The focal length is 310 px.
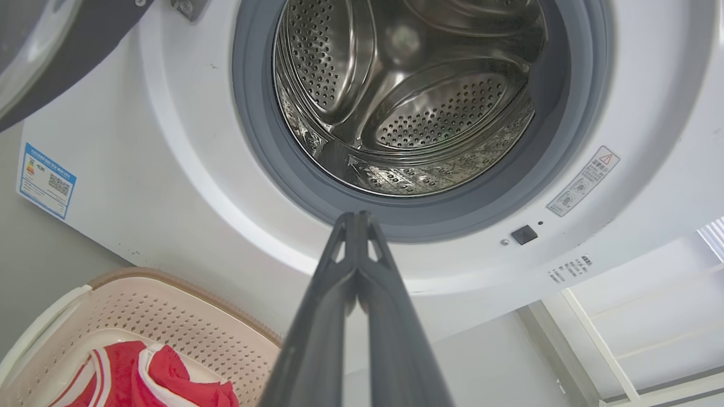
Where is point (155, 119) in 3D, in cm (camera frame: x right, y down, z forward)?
(-21.4, -8.7, 32.2)

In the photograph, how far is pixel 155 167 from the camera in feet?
1.178

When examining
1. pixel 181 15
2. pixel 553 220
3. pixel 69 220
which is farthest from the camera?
pixel 69 220

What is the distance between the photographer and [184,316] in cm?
43.0

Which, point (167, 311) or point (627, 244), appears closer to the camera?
point (627, 244)

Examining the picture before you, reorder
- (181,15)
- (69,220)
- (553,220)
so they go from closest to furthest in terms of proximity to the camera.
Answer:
(181,15)
(553,220)
(69,220)

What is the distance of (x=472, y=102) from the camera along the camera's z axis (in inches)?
26.85

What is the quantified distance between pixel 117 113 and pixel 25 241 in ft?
0.928

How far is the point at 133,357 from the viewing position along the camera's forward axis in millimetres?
414

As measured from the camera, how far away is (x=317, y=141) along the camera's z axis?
70.9 centimetres

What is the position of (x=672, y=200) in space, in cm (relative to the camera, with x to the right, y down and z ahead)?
(30.8, -0.3, 29.9)

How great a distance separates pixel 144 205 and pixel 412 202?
1.152 ft

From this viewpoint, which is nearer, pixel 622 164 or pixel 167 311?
pixel 622 164

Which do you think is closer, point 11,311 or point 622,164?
point 622,164

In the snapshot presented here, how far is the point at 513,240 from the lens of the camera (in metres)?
0.380

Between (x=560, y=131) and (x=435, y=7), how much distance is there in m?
0.403

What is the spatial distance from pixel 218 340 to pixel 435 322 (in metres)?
0.318

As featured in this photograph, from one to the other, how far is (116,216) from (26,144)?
131mm

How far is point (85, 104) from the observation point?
1.054 ft

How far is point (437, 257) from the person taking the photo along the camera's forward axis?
413mm

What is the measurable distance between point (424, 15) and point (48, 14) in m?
0.556

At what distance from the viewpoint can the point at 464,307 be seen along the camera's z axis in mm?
434

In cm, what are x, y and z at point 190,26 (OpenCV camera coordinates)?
(-15.9, -16.3, 28.4)
